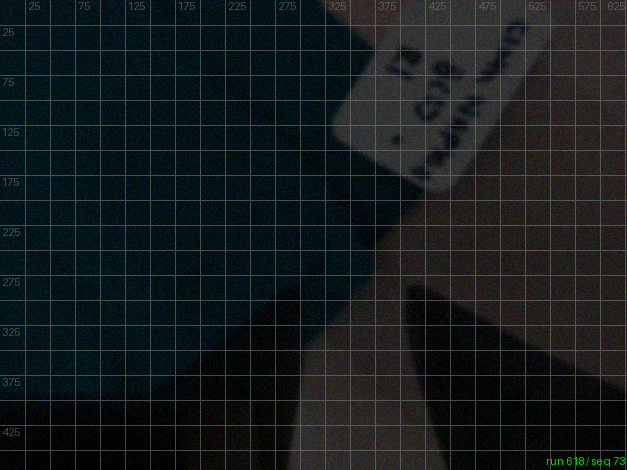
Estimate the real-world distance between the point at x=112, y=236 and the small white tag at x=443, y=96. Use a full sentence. The vector from the point at x=112, y=236 to the small white tag at x=443, y=96 has a length of 13 centimetres.
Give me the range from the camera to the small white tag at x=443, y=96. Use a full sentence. Looking through the camera, the small white tag at x=443, y=96 is about 11 centimetres away.
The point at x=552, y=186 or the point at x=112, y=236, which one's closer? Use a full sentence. Of the two, the point at x=112, y=236 and the point at x=552, y=186, the one nearest the camera is the point at x=552, y=186.
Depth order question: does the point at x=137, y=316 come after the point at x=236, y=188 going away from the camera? yes
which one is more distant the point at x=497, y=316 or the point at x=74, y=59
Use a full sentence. Comparing how far the point at x=497, y=316 and the point at x=74, y=59 are from the camera, the farther is the point at x=74, y=59.
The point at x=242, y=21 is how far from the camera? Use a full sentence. Along the camera's viewing axis, the point at x=242, y=21 is 13 centimetres out.
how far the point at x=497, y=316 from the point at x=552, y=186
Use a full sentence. The segment joining the point at x=497, y=316 and the point at x=552, y=186 has a length of 4 centimetres.
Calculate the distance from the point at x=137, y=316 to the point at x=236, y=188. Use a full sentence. A straight line from the point at x=137, y=316 to the point at x=236, y=188 would be 7 centimetres long.
